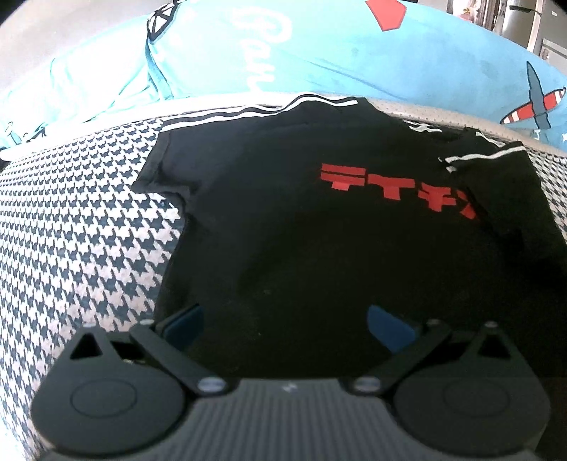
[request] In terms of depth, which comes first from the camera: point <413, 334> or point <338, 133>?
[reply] Point <413, 334>.
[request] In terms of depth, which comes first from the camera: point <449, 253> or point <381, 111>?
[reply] Point <449, 253>.
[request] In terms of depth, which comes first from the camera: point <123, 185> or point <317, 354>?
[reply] Point <317, 354>.
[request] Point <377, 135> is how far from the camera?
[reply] Depth: 25.1 cm.
